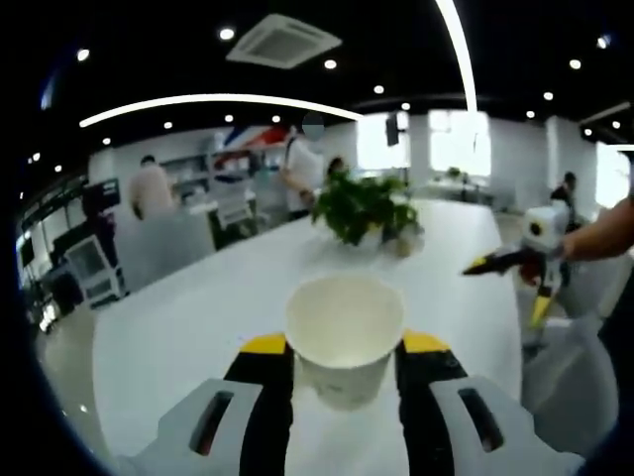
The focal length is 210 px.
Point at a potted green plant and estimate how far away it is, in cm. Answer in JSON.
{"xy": [369, 206], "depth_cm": 65.8}
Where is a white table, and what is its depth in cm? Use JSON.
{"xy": [198, 327], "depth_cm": 43.2}
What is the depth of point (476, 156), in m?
4.05
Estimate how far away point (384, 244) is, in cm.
85.1
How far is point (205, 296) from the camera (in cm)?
57.0
